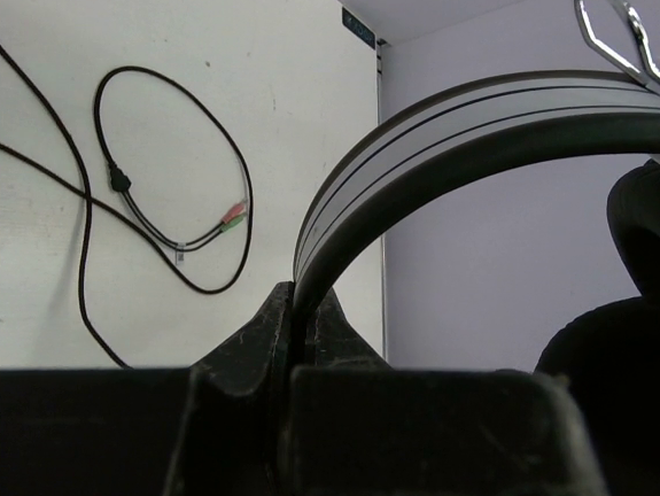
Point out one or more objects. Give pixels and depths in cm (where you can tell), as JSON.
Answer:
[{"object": "green plug", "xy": [235, 219], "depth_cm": 53.0}, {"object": "striped band", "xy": [447, 117]}]

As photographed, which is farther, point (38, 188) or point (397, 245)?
point (397, 245)

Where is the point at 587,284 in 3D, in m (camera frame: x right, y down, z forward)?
(0.392, 0.055, 0.688)

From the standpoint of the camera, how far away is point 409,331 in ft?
2.791

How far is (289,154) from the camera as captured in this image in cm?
62.0

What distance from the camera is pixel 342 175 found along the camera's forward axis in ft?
0.389

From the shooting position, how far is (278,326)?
0.103 meters

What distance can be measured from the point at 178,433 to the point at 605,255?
2.511 feet

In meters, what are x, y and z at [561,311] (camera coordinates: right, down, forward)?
(0.362, 0.100, 0.707)

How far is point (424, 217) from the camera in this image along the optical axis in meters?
0.841

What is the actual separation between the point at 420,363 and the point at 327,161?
1.350 feet

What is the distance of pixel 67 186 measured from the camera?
0.379m

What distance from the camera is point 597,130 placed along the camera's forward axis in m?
0.088

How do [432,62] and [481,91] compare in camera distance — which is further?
[432,62]

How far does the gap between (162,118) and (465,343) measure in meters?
0.606

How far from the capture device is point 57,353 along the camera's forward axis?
14.57 inches

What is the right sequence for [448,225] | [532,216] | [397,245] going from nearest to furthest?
[532,216] → [448,225] → [397,245]

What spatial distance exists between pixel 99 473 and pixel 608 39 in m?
0.853
